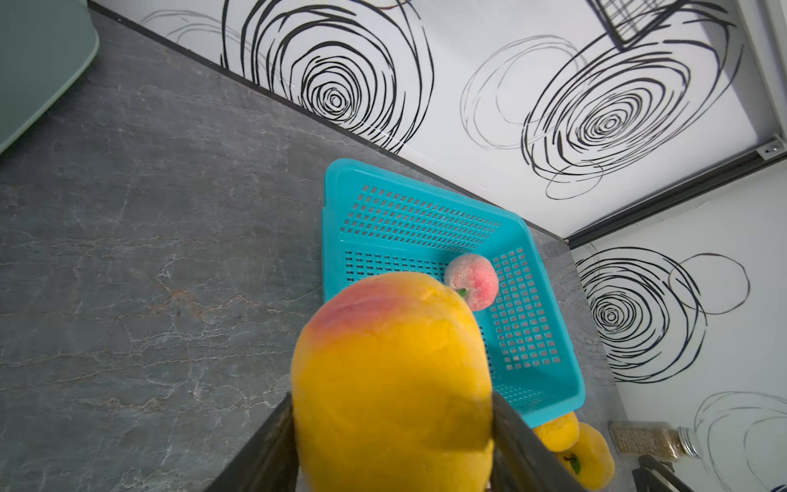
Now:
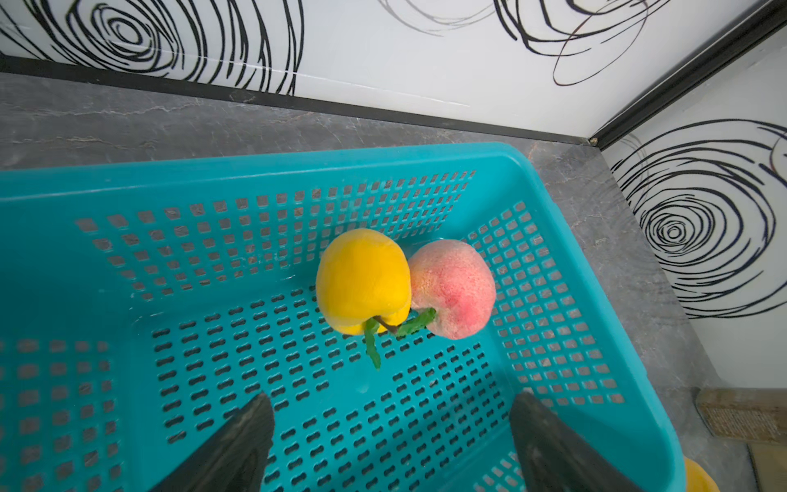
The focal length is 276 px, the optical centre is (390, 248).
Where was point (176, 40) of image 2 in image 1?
[355, 111]
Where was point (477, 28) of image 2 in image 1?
[508, 152]
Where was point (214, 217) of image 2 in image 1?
[397, 202]
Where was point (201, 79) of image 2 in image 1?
[355, 131]
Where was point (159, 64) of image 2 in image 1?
[339, 118]
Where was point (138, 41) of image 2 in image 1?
[338, 106]
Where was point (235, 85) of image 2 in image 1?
[370, 140]
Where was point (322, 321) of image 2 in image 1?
hidden
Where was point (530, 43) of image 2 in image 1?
[536, 169]
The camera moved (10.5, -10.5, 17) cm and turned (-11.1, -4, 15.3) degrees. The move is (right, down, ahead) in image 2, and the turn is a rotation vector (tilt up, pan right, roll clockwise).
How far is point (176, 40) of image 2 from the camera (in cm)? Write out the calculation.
In image 1: (355, 111)
Lens distortion: small, but non-square pixels can throw off triangulation
Depth by eye ≈ 26.0 cm
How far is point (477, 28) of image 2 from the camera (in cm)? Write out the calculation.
In image 1: (508, 152)
Lens distortion: small, but non-square pixels can throw off triangulation
Depth by eye ≈ 32.6 cm
